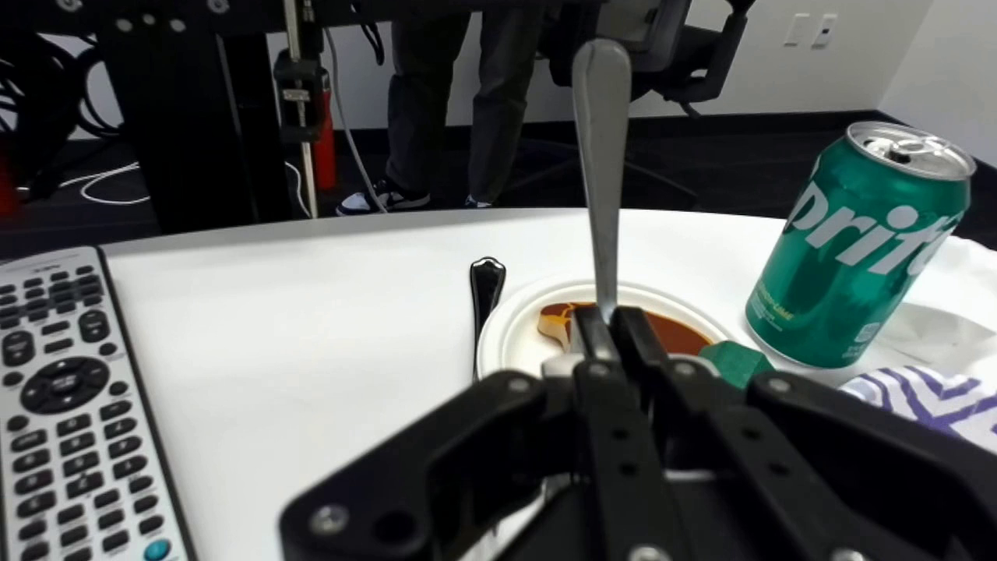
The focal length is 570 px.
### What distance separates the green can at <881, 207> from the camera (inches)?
Somewhere near 10.0 in.

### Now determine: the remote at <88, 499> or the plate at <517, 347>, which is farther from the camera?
Looks like the plate.

